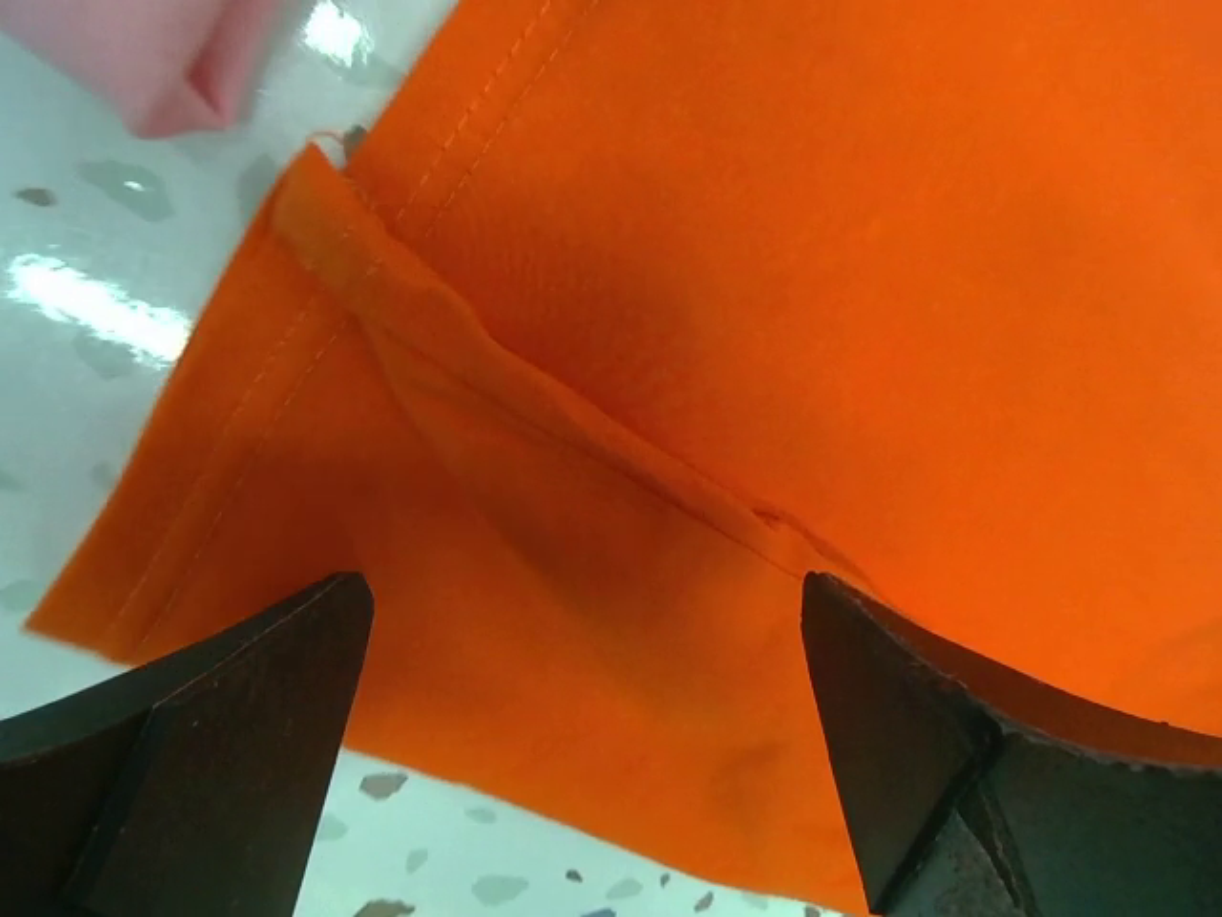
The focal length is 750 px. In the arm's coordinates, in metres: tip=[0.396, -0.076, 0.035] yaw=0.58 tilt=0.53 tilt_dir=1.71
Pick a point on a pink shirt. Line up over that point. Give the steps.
Pink shirt: at (191, 58)
Going straight down, the gripper lands at: (566, 548)
Gap right in the picture ~ -0.054 m
Gap up in the picture ~ 0.091 m
Picture right, in the arm's axes = (cos(yaw), sin(yaw)) = (cos(0.58), sin(0.58)) = (0.836, 0.548)
Picture up, in the arm's axes = (-sin(yaw), cos(yaw)) = (-0.548, 0.836)
Move = gap right * picture right + gap up * picture up = -0.054 * (0.836, 0.548) + 0.091 * (-0.548, 0.836) = (-0.095, 0.046) m
New position = tip + move = (0.396, -0.076) + (-0.095, 0.046) = (0.301, -0.030) m
Distance to move = sqrt((-0.095)**2 + 0.046**2) = 0.106 m
Lined up to begin with (within 0.02 m)? 0.106 >= 0.02, so no
